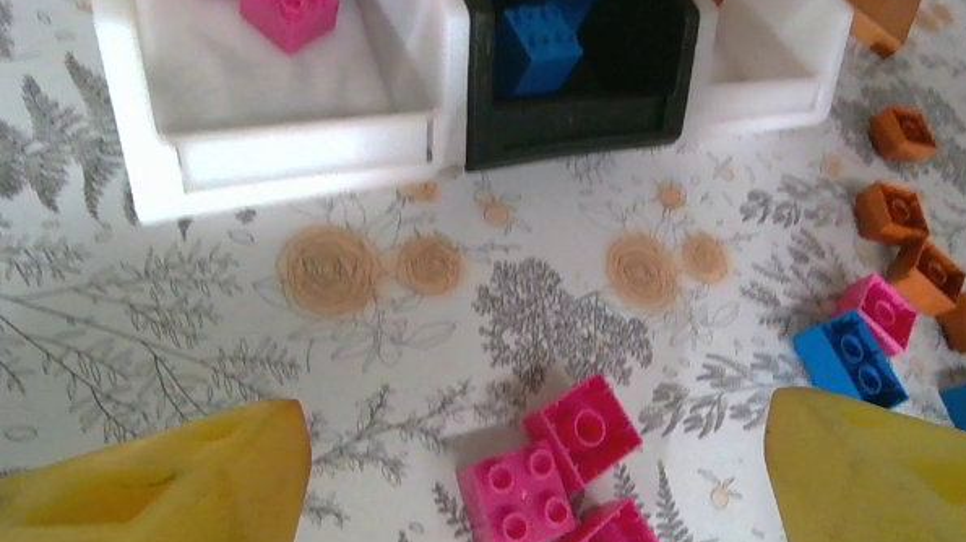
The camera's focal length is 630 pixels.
Does aligning the hand with the white plastic tray seen at <278, 151> involve moving right?
Nope.
Moving forward 80 millimeters along where it's aimed, does the hand stay short of the white plastic tray seen at <278, 151>?
Yep.
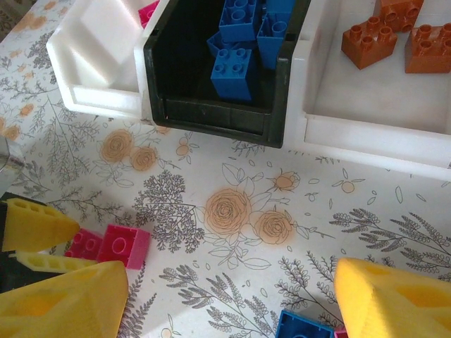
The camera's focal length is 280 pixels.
Does aligning the hand with the black tray seen at <211, 116> involve moving right?
Nope.
Moving forward 300 millimeters along where it's aimed, does the hand stay short of the black tray seen at <211, 116>?
Nope.
